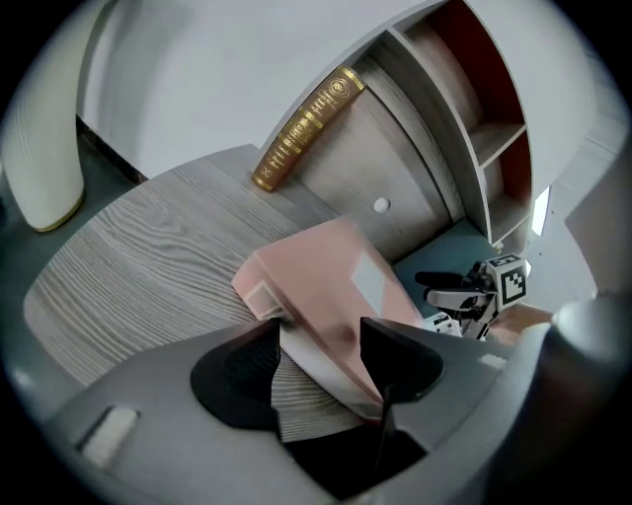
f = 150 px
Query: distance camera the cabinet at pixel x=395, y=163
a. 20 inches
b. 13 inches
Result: b
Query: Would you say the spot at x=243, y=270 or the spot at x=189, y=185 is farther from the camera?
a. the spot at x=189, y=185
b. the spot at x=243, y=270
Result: a
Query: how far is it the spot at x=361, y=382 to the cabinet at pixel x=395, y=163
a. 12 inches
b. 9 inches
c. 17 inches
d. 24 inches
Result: c
